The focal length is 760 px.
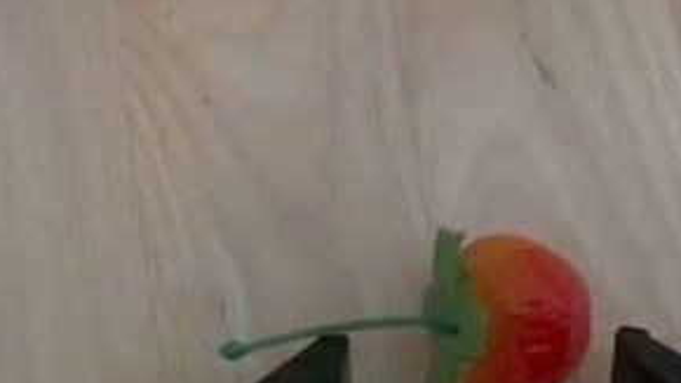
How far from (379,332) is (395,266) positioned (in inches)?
0.42

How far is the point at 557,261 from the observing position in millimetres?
113

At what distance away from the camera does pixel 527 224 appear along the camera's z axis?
0.119 meters

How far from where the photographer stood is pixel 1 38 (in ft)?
0.441

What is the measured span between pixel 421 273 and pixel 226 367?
3.4 cm

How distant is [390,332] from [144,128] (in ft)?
0.172

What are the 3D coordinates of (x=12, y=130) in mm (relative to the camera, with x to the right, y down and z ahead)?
(-54, -10, 131)

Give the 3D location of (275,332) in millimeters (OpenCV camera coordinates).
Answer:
(-10, 22, 120)

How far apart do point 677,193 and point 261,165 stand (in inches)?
2.62

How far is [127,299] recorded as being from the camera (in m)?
0.124

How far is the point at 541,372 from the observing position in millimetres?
107

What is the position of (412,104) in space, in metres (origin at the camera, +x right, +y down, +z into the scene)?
(0.012, -0.014, 0.125)

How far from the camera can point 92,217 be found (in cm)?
12.7

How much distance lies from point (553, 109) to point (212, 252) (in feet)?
0.195

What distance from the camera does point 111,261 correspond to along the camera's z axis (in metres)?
0.125

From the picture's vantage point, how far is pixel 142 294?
0.406 ft

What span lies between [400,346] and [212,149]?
0.044 m

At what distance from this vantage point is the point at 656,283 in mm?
115
